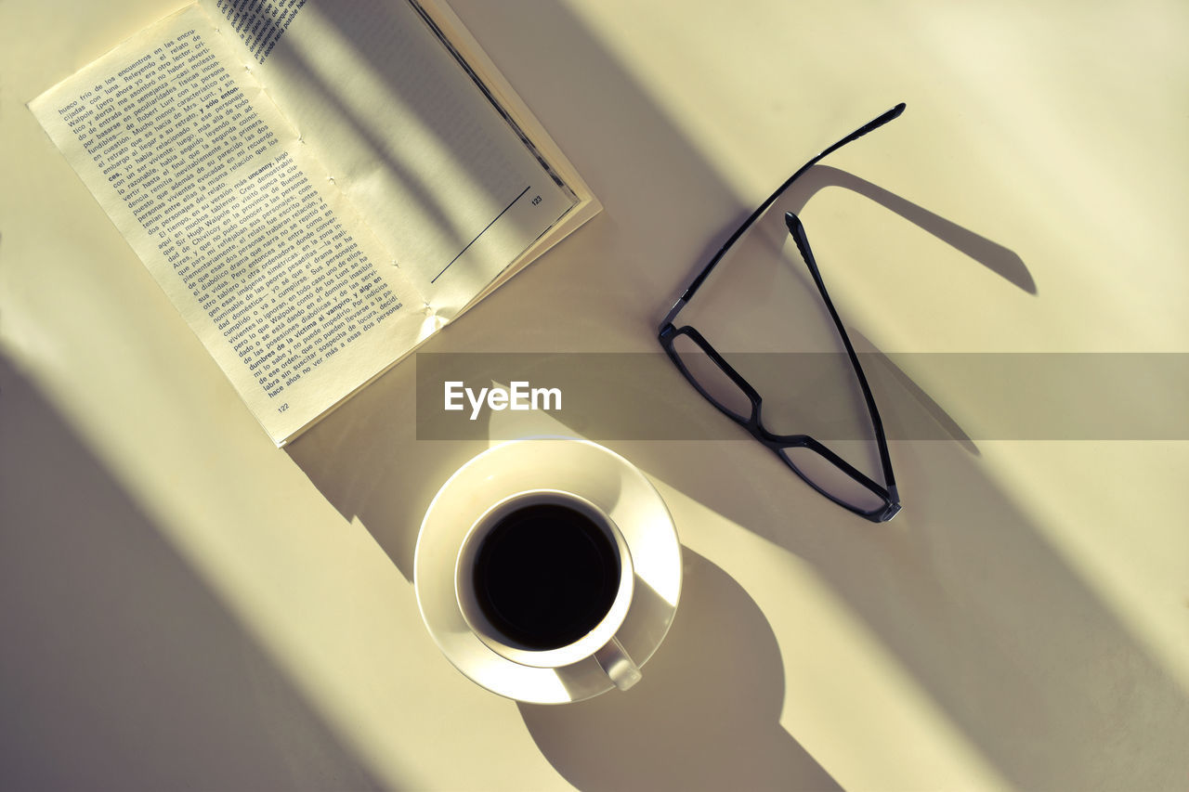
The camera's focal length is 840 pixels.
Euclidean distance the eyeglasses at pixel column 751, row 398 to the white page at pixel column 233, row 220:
9.9 inches.
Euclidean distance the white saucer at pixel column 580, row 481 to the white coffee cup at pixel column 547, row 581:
1.9 inches.
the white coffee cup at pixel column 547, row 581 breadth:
3.0 inches.
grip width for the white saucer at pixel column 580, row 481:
4.5 inches.
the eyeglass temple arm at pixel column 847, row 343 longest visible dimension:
5.6 inches.
